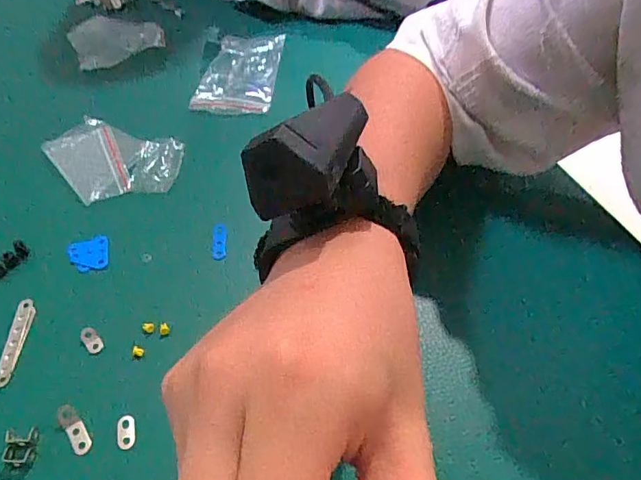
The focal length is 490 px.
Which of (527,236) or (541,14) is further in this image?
(527,236)

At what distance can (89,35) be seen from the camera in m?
0.526

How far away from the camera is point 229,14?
55.7 cm

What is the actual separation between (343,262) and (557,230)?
0.251 metres

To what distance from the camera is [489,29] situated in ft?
1.021

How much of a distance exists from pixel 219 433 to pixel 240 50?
0.463 metres

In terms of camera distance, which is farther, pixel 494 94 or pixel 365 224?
pixel 494 94

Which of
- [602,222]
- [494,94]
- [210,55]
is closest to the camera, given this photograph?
[494,94]

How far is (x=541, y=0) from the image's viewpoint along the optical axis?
11.39 inches

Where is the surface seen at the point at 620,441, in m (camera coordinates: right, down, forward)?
(0.179, 0.122, 0.324)

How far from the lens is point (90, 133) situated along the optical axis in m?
0.435

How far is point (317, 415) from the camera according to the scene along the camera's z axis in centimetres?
12.4

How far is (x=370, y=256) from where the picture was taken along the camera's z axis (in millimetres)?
191

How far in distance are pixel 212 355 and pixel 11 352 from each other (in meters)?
0.254

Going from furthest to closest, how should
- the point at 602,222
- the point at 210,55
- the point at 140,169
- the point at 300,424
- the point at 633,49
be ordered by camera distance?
the point at 210,55, the point at 140,169, the point at 602,222, the point at 633,49, the point at 300,424

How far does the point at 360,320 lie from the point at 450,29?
250mm

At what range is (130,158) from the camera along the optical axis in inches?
16.63

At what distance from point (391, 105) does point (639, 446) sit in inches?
10.22

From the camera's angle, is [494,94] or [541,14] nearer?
[541,14]

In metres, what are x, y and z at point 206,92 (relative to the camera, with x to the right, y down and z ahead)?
(-0.116, -0.148, 0.486)

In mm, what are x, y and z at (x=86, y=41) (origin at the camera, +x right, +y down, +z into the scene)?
(-267, -226, 534)

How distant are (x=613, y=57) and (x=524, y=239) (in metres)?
0.130

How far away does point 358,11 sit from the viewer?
0.567 m
